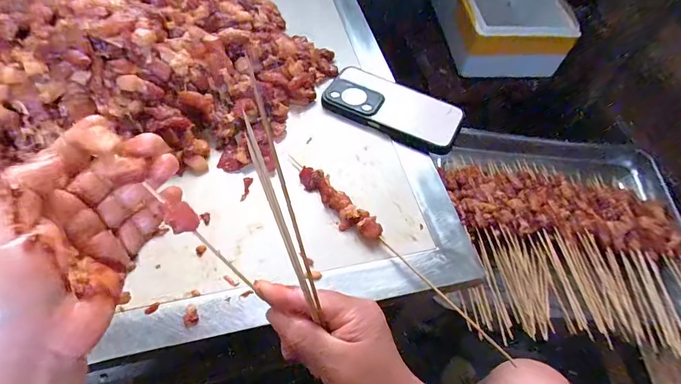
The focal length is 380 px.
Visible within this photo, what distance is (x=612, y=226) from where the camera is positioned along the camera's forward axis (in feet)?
2.012

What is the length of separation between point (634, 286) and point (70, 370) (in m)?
0.677

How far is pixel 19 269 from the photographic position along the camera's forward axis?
18.1 centimetres

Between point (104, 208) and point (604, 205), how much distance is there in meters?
0.709

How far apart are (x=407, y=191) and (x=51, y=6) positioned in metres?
0.423

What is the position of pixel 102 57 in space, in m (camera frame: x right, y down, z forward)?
(-0.244, -0.137, 0.392)

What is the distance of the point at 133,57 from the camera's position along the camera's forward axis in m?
0.404

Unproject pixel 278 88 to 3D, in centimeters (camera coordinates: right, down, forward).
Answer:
(-7.5, -12.4, 45.9)

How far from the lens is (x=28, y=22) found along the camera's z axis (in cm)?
38.3

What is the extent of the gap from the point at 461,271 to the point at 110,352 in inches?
12.04

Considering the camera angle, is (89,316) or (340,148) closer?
(89,316)

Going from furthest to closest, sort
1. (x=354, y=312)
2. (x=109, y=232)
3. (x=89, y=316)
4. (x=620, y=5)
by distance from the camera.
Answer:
(x=620, y=5), (x=354, y=312), (x=109, y=232), (x=89, y=316)

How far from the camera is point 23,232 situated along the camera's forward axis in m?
0.186

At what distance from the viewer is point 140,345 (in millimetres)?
304

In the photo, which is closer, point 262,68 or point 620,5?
point 262,68

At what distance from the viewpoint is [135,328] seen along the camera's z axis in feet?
1.024

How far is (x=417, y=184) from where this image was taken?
1.399ft

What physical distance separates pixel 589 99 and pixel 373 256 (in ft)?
2.013

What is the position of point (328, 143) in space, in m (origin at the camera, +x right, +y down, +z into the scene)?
(-0.014, -0.057, 0.447)

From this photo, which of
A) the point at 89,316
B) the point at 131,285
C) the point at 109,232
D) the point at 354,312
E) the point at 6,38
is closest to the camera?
the point at 89,316

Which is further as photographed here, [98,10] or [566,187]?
[566,187]

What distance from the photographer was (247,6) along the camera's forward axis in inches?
20.50

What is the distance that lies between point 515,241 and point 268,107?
411mm
